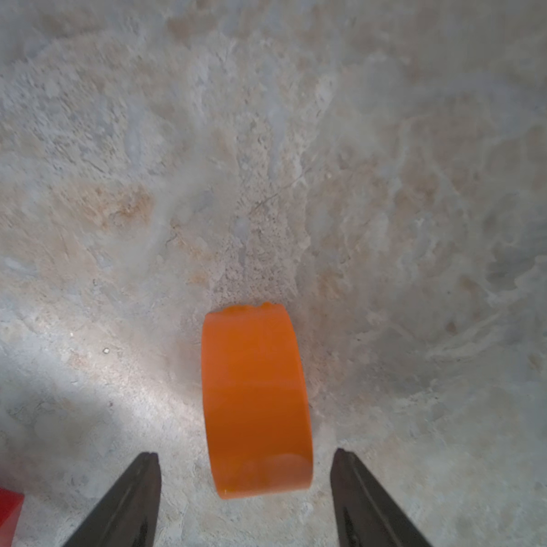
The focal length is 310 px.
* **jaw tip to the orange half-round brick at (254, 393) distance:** 2 cm
